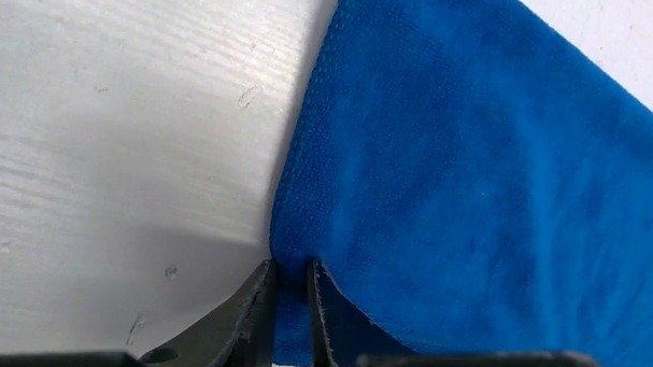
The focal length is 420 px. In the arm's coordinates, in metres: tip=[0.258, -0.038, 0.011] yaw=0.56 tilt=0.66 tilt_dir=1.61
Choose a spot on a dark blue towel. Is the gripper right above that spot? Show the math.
Dark blue towel: at (467, 181)
Going straight down, the gripper lands at: (291, 262)
Offset right in the image: about 0.075 m
Offset up in the image: about 0.024 m
Image right, in the arm's axes = (cos(yaw), sin(yaw)) = (cos(0.56), sin(0.56)) = (0.847, 0.531)
Image up, in the arm's axes = (-sin(yaw), cos(yaw)) = (-0.531, 0.847)
Move = offset right * image right + offset up * image up = 0.075 * (0.847, 0.531) + 0.024 * (-0.531, 0.847) = (0.051, 0.060) m
Goal = tip + move = (0.258, -0.038) + (0.051, 0.060) = (0.309, 0.022) m
Distance to move = sqrt(0.051^2 + 0.060^2) = 0.079 m
Lined up (within 0.02 m)? 0.079 >= 0.02, so no
